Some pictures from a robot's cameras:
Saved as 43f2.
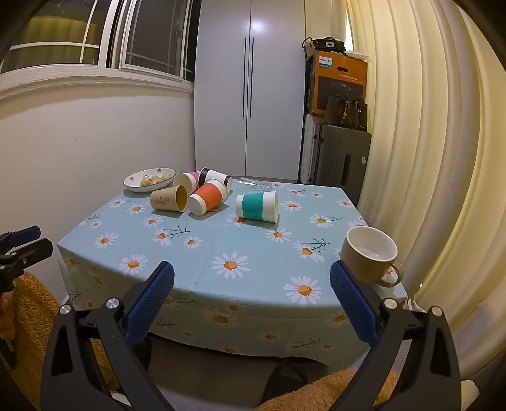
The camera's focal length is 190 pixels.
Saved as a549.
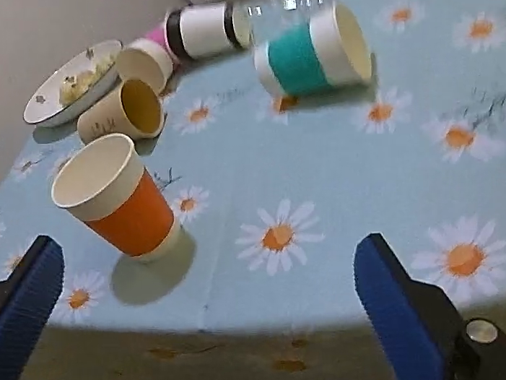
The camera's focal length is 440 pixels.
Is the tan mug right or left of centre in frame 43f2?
right

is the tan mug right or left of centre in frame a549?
left

